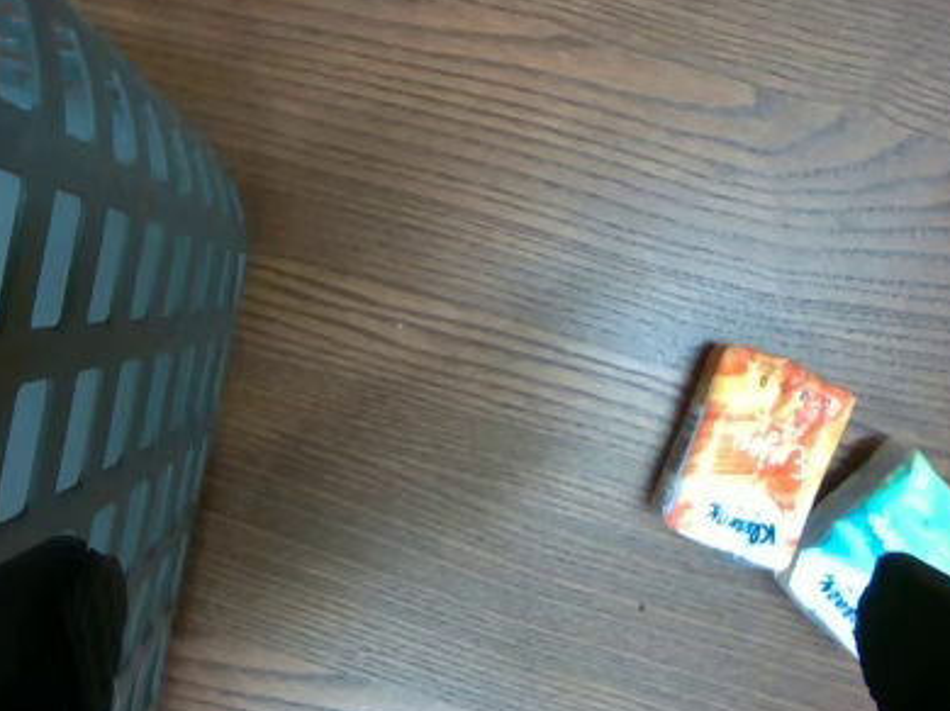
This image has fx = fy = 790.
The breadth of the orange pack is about 2.2 inches.
